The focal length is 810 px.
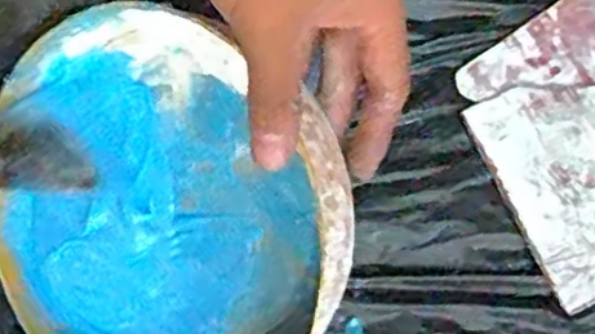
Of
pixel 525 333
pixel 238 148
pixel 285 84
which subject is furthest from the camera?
pixel 525 333

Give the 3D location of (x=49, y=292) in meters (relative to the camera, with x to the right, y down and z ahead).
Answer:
(-0.131, 0.066, 0.428)

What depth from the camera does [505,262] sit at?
0.46m

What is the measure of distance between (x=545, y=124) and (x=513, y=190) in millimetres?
43

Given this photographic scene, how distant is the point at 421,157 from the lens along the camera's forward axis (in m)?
0.46

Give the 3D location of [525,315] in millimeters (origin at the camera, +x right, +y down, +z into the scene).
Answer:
(124, 80, 450)

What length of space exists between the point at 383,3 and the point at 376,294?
0.20 meters

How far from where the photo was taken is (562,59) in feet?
1.57

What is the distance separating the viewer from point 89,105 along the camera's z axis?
1.381 ft

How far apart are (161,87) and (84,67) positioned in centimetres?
4.6

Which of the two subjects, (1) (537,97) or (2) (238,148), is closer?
(2) (238,148)

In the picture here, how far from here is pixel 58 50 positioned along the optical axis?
408mm

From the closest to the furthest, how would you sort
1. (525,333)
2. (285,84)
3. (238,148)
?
(285,84)
(238,148)
(525,333)

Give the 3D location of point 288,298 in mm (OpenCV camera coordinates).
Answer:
(-5, 64, 400)

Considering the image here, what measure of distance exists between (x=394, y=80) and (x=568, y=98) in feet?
0.60

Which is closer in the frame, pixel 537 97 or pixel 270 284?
pixel 270 284

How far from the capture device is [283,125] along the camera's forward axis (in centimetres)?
31.6

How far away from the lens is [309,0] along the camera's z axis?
0.28m

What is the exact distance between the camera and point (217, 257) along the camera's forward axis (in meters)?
0.41

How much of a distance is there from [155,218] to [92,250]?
39 millimetres

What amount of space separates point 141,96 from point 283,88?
0.447 ft

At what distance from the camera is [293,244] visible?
0.39m
